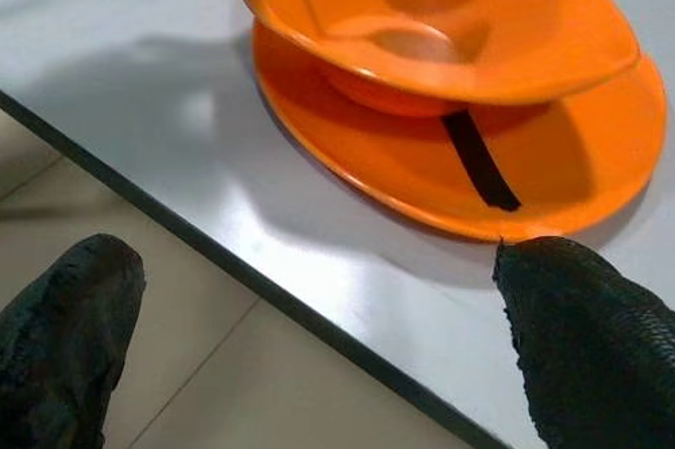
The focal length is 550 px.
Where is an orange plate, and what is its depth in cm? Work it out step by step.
Pixel: (575, 155)
Edges: (284, 124), (658, 156)
Span in pixels = sqrt((658 - 284)^2 + (156 - 124)^2) = 375 px
Physical span ≈ 17.0 cm
Distance = focal length * physical span / span in pixels = 550 * 17.0 / 375 = 24.9 cm
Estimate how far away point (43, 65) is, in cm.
28.1
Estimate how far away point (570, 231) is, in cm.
22.3
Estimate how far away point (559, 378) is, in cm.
7.9
